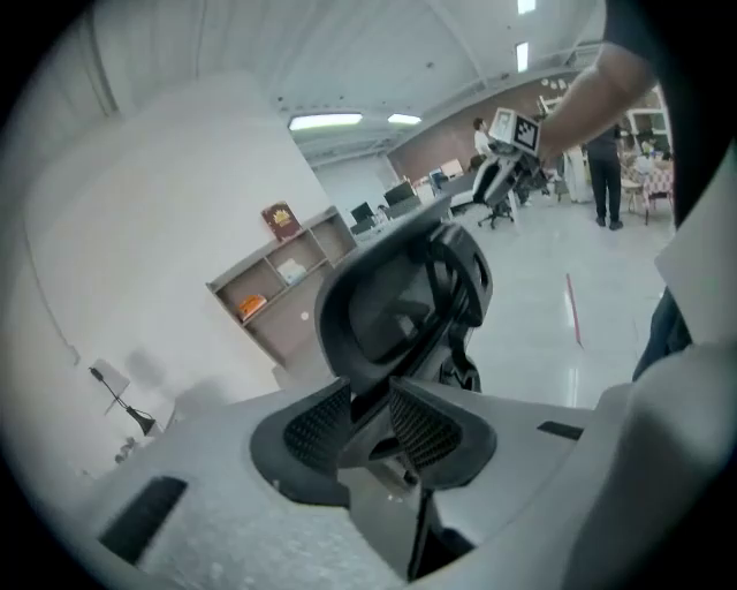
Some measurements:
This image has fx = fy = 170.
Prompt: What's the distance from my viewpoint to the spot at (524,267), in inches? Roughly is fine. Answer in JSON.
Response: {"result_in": 60}

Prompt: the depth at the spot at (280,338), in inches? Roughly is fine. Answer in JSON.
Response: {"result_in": 39}

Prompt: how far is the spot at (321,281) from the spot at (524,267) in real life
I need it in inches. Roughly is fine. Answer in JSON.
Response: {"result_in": 82}

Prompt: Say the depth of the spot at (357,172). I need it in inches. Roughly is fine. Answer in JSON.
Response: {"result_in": 173}

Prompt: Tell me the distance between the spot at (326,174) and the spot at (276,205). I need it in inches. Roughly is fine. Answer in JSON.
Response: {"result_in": 152}

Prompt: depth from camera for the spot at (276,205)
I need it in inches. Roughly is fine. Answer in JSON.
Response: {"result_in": 36}

